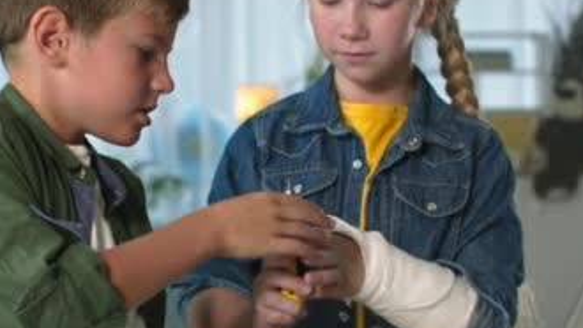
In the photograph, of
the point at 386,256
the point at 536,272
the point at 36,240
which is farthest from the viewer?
the point at 536,272

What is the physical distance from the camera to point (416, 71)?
1854 millimetres

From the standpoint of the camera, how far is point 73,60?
1507 mm

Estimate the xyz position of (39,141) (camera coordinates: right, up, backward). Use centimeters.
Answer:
(-24, 2, -150)

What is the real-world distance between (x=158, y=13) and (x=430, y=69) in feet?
13.5

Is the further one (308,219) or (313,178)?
(313,178)

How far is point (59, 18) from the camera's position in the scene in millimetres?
1493

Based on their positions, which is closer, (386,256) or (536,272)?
(386,256)

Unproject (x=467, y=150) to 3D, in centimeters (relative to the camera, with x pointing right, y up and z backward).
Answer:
(20, 1, -181)

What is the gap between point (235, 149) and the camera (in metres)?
1.86

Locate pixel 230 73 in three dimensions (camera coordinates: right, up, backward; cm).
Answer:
(-23, 35, -613)

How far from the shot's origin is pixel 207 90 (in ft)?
20.1

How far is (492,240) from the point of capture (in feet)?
5.84

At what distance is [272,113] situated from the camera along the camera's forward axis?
187 cm

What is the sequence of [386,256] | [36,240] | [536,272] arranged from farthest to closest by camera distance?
[536,272] → [386,256] → [36,240]

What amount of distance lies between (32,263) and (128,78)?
10.0 inches

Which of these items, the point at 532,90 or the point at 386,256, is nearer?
the point at 386,256

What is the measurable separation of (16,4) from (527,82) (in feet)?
14.6

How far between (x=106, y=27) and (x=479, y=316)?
19.9 inches

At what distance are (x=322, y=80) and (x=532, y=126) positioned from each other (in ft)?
12.3

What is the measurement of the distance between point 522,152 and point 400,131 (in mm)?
3691

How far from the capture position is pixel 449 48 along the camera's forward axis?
6.31 feet

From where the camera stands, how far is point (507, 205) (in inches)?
71.5
